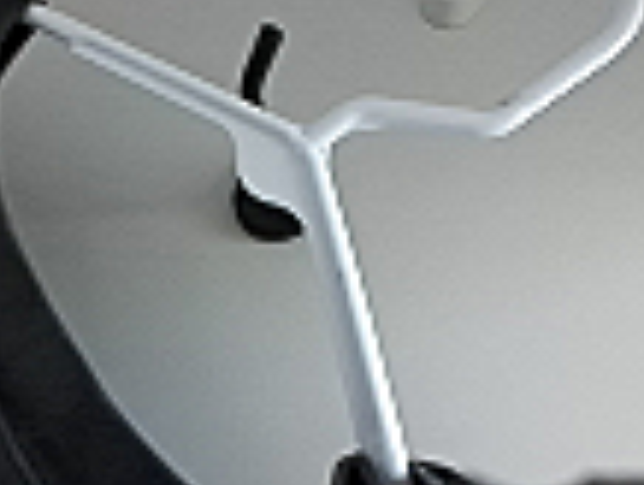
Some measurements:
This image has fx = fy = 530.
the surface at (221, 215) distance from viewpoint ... 0.233 m.
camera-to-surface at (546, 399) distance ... 0.209 m.
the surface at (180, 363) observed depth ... 0.213 m.
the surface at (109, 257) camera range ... 0.227 m.
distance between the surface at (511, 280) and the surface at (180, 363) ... 0.140 m.
